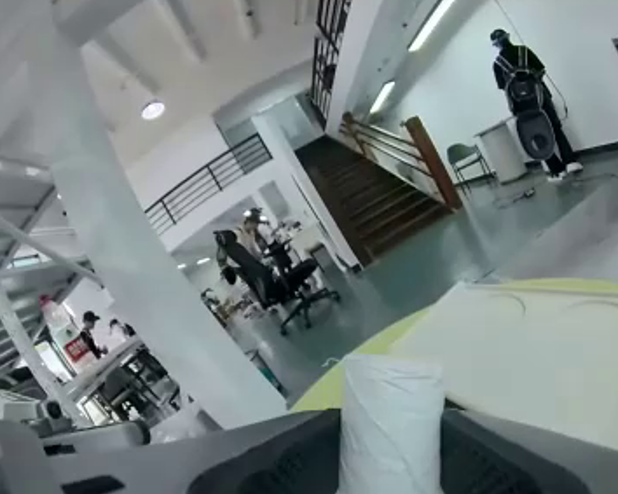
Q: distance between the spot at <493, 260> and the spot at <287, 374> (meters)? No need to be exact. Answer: About 1.55 meters apart.
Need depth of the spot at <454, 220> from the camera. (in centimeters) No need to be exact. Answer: Maybe 255 centimeters.
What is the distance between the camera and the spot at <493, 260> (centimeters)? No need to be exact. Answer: 132 centimeters.
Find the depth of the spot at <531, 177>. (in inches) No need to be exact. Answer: 92 inches.
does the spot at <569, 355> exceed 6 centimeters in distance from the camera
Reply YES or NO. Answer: YES.
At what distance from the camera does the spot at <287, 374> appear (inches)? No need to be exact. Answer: About 67 inches.
